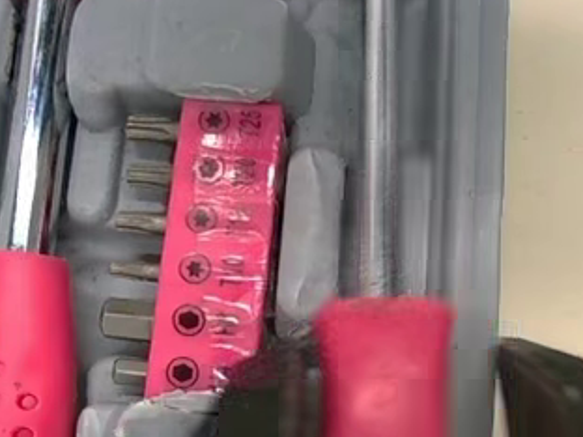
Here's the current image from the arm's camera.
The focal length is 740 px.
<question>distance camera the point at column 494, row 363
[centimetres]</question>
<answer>10.1 centimetres</answer>
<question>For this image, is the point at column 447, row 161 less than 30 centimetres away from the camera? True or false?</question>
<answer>True</answer>
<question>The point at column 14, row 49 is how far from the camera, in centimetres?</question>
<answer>12.2 centimetres</answer>
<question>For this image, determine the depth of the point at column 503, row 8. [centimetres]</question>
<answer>11.4 centimetres</answer>
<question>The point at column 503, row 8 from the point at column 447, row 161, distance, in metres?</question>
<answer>0.026 metres</answer>
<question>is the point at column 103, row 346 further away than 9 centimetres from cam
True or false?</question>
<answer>True</answer>
